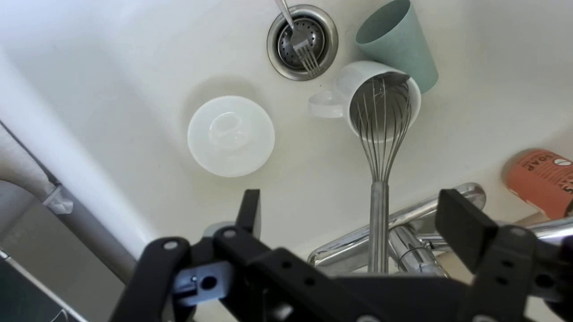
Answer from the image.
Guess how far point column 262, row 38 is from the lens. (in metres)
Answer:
0.491
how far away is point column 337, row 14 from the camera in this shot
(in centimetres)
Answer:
49.4
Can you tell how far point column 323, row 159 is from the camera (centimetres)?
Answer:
60.0
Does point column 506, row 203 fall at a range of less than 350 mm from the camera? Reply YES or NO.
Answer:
NO
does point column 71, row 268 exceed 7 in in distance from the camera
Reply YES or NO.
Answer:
YES
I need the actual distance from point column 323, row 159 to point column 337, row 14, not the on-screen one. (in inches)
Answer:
9.5
